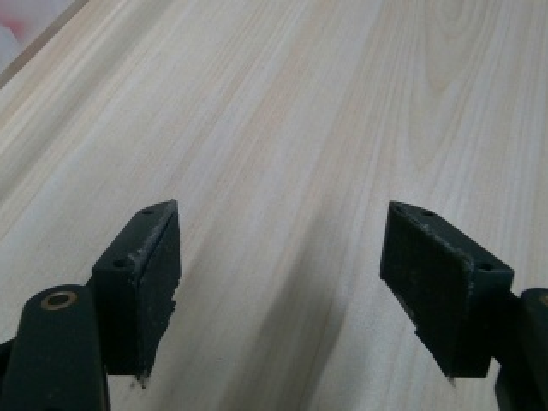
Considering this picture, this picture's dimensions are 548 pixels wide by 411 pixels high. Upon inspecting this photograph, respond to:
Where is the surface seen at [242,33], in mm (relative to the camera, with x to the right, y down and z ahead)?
(-14, -77, 165)

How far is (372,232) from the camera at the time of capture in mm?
137

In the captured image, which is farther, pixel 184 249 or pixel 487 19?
pixel 487 19

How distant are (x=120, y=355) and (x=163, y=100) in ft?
0.34

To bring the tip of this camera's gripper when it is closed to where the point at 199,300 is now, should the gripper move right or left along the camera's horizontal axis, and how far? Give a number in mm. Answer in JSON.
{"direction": "left", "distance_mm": 26}

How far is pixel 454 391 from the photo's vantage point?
12.0cm

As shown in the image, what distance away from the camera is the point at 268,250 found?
0.417 feet

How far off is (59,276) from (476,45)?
0.21 m

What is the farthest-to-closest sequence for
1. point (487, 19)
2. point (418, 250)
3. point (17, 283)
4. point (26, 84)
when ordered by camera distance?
point (487, 19), point (26, 84), point (17, 283), point (418, 250)

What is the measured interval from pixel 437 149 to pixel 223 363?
119 millimetres

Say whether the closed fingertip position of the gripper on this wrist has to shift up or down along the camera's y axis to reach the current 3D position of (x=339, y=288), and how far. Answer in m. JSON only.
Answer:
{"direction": "down", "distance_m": 0.020}

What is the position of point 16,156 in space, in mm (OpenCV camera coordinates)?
(-90, -17, 124)

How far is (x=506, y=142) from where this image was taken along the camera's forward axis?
0.17 meters

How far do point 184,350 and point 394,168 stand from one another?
103 millimetres

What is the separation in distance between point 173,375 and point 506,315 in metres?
0.09

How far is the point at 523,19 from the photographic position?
0.20 meters

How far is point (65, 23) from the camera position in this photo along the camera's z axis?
0.15m

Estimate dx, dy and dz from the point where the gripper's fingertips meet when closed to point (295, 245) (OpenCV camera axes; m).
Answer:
(0.005, 0.006, 0.016)

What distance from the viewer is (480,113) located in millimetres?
171

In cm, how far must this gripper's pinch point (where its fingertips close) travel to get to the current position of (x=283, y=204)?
2.3

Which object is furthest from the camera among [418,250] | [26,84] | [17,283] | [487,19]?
[487,19]

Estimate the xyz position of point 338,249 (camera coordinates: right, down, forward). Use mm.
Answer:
(22, 15, 132)

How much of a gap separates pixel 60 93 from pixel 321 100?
0.339 ft

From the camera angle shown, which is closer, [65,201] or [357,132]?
[65,201]

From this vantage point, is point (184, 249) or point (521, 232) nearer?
point (184, 249)

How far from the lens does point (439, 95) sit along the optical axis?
6.72 inches

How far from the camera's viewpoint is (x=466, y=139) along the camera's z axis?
163 mm
